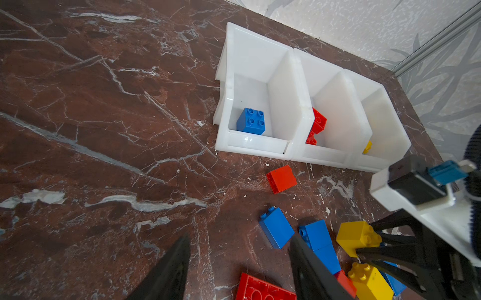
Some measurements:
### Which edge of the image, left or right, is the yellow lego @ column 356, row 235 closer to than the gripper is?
right

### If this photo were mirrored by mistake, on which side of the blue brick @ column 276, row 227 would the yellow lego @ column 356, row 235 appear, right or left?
left

